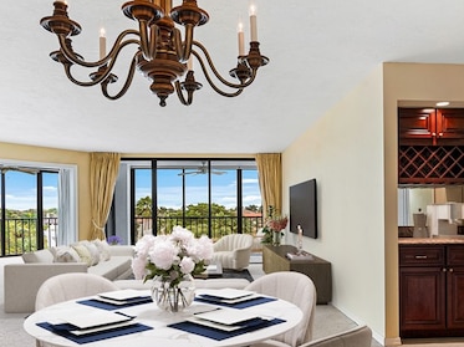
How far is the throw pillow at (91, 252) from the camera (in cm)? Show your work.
Endpoints: (85, 240), (95, 265)
Real size ~ 39.0 cm
Apparent size = sqrt((95 - 85)**2 + (265 - 240)**2) = 27 px
Focal length ~ 440 px
Distance from the camera = focal length * real size / apparent size = 440 * 39.0 / 27 = 635.6 cm
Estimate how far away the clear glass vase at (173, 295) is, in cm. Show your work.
Endpoints: (151, 294), (195, 294)
Real size ~ 19.3 cm
Apparent size = 195 - 151 = 44 px
Distance from the camera = focal length * real size / apparent size = 440 * 19.3 / 44 = 193.0 cm
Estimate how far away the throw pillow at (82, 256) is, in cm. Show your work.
Endpoints: (76, 243), (90, 265)
Real size ~ 36.5 cm
Apparent size = sqrt((90 - 76)**2 + (265 - 243)**2) = 26 px
Distance from the camera = focal length * real size / apparent size = 440 * 36.5 / 26 = 617.7 cm
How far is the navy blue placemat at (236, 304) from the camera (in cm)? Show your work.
Endpoints: (195, 298), (274, 300)
Real size ~ 39.0 cm
Apparent size = sqrt((274 - 195)**2 + (300 - 298)**2) = 79 px
Distance from the camera = focal length * real size / apparent size = 440 * 39.0 / 79 = 217.2 cm
